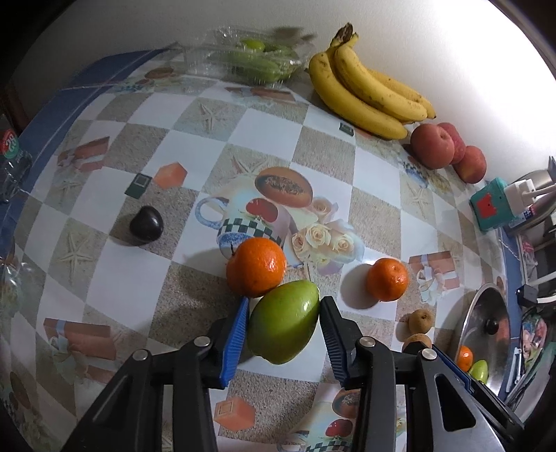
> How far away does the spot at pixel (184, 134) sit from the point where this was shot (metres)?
Roughly 0.180 metres from the viewpoint.
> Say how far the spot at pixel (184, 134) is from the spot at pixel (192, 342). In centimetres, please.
Close to 19.5 centimetres.
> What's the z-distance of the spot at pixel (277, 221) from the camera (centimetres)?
Somewhere near 17.4 centimetres.
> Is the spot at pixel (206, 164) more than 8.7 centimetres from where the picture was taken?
yep
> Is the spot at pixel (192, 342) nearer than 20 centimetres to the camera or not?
yep
